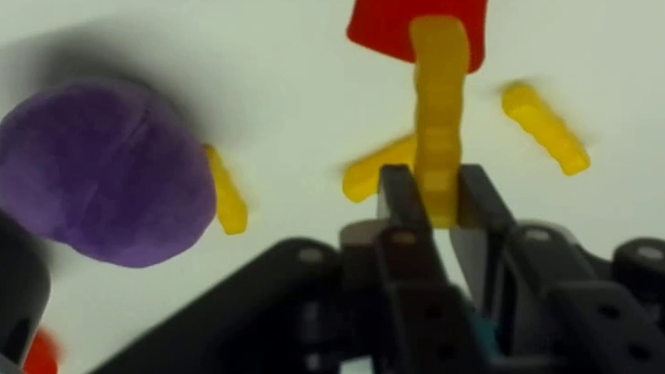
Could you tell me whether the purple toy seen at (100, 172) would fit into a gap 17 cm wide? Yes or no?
yes
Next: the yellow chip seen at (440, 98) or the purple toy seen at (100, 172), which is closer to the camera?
The yellow chip is closest.
